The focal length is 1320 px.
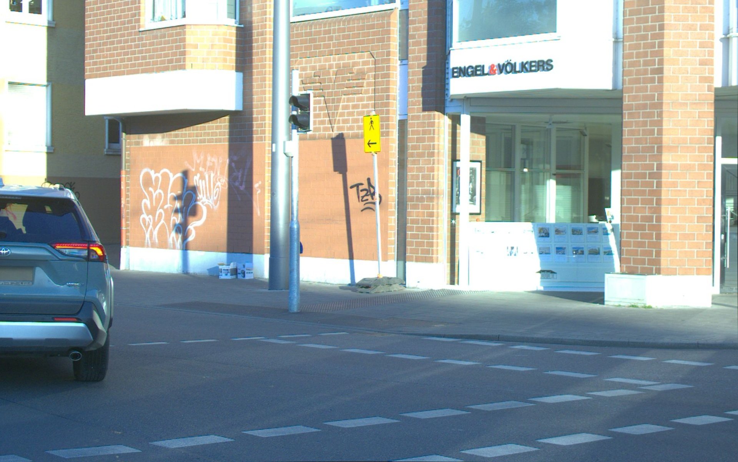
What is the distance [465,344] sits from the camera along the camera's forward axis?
1524 cm

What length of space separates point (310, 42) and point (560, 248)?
244 inches

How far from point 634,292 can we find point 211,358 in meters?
8.15

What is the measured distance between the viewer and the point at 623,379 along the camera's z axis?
11962 mm

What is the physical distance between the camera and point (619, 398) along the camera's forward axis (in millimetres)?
10702

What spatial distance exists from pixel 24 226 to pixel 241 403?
2.75 meters

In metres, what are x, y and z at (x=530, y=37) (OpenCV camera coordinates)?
(2.52, -2.88, 20.28)

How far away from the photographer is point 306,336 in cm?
1584

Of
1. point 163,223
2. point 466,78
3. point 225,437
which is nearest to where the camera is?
point 225,437

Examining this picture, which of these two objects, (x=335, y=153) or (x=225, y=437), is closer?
(x=225, y=437)

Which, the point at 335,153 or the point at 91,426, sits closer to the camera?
the point at 91,426

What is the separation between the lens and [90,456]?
7753 millimetres

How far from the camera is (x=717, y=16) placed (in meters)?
19.0

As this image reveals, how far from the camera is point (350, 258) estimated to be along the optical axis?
23.8 meters

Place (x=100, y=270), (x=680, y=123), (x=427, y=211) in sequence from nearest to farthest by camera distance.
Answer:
1. (x=100, y=270)
2. (x=680, y=123)
3. (x=427, y=211)

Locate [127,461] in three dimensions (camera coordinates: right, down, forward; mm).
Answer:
(-1389, 1355, 7656)

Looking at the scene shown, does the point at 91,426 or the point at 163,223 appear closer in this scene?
the point at 91,426

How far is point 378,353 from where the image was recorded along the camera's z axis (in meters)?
14.0

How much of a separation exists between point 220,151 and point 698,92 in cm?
1078

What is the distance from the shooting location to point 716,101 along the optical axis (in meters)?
19.0

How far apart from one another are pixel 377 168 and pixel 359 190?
1122 mm

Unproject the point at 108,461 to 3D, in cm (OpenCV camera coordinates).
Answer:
(-150, 136, 766)

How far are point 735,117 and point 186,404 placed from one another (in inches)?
630
